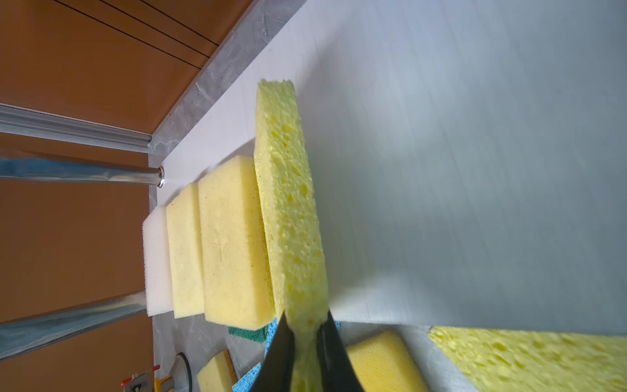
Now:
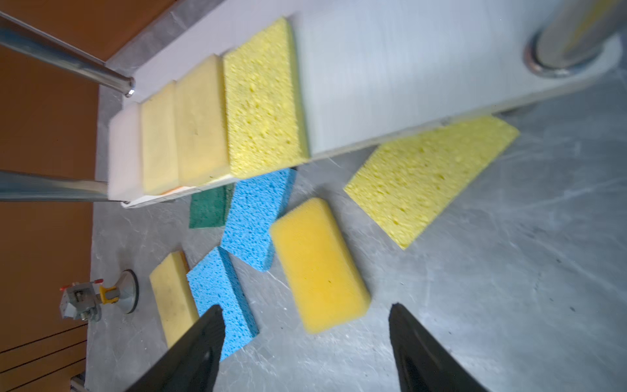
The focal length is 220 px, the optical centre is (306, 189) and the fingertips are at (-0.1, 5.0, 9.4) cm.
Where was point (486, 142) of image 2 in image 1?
out of view
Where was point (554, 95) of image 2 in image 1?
out of view
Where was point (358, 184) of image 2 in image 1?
[454, 335]
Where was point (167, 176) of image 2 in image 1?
[193, 304]
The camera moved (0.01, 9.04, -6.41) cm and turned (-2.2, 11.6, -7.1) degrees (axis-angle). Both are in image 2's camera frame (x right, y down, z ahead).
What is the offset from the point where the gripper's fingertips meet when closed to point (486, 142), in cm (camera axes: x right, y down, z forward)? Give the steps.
Match in image 1: out of view, so can't triangulate
Depth by eye ≈ 17.1 cm
Right of the camera ≈ 14.0 cm
Down from the camera ≈ -3.4 cm
Offset = (right, down, depth) - fingertips = (14.0, -3.4, 17.1) - (-0.1, 5.0, 9.4) = (14.1, -8.4, 7.7) cm
Would the fingertips close on that exact spot? no
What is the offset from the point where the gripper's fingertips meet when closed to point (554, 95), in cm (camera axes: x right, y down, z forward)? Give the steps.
Match in image 1: out of view, so can't triangulate
Depth by eye ≈ 12.9 cm
Right of the camera ≈ 14.6 cm
Down from the camera ≈ -5.2 cm
Offset = (right, down, depth) - fingertips = (14.6, -5.2, 12.9) - (-0.1, 5.0, 9.4) = (14.7, -10.2, 3.5) cm
Would the fingertips close on that exact spot? no
